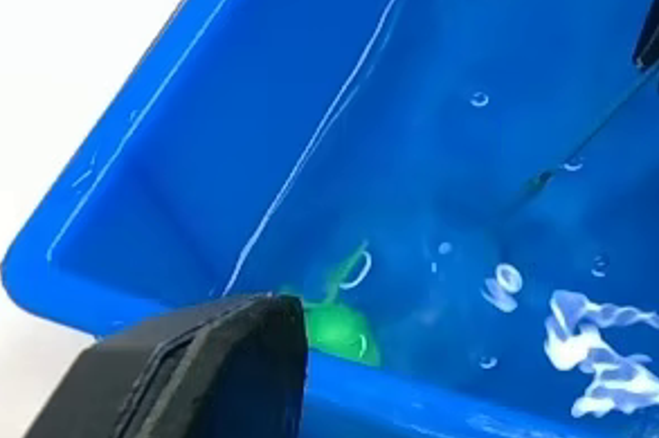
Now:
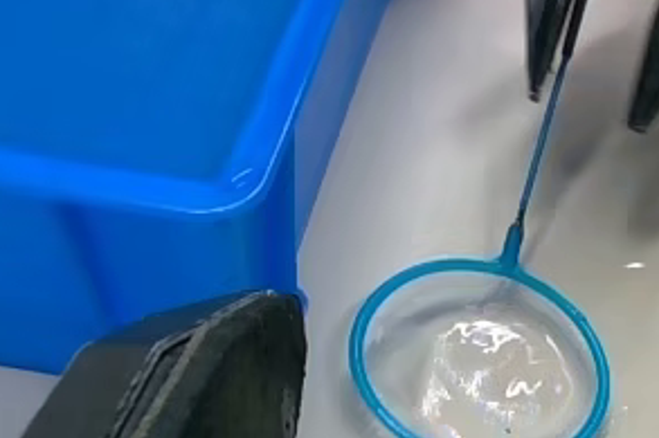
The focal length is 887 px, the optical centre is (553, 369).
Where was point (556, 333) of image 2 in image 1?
out of view
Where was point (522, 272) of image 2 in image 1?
out of view
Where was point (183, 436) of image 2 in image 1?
on the gripper
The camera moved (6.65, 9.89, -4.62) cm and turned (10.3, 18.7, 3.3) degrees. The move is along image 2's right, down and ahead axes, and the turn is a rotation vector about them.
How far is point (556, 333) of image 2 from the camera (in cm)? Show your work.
In image 1: out of view, so can't triangulate
Estimated depth ~ 28.1 cm
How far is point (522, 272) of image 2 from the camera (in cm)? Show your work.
In image 1: out of view, so can't triangulate
Estimated depth ~ 28.8 cm
